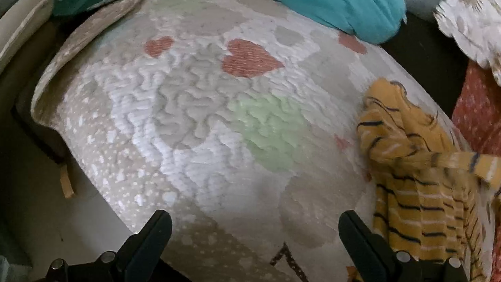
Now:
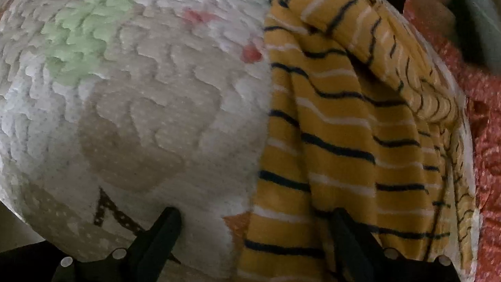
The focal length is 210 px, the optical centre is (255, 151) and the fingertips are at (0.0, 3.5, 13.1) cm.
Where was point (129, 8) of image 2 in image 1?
[302, 122]
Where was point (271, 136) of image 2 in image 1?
[375, 227]
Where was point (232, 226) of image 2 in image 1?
[350, 272]
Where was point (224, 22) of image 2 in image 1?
[354, 149]
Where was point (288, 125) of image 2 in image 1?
[382, 222]
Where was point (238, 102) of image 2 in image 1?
[362, 206]
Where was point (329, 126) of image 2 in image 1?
[403, 224]
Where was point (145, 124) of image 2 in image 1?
[320, 211]
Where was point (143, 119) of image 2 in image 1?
[319, 208]
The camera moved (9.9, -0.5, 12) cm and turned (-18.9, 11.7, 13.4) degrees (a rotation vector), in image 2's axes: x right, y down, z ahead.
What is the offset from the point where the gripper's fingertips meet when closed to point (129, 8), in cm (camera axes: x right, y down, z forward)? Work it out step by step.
Match in image 1: (302, 122)
Lens distortion: too large to triangulate
Depth ≈ 13.0 cm
Right of the camera ≈ -11.4 cm
Down from the camera ≈ -13.0 cm
Offset = (right, down, depth) − fingertips = (-11.4, -13.0, 13.0) − (0.0, 3.5, 13.1) = (-11.4, -16.5, -0.1) cm
Would closing now pinch that exact spot? no
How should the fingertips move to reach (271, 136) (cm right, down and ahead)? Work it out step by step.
Match in image 1: (375, 227)
Lens distortion: too large to triangulate
Depth ≈ 14.3 cm
Right of the camera = (x − centre x) × depth / focal length = (271 − 255) × 14.3 / 210 = 1.1 cm
Down from the camera = (y − centre y) × depth / focal length = (136 − 151) × 14.3 / 210 = -1.0 cm
Offset = (right, down, depth) − fingertips = (1.1, -1.0, 14.3) − (0.0, 3.5, 13.1) = (1.1, -4.5, 1.2) cm
Would closing now pinch that exact spot? no
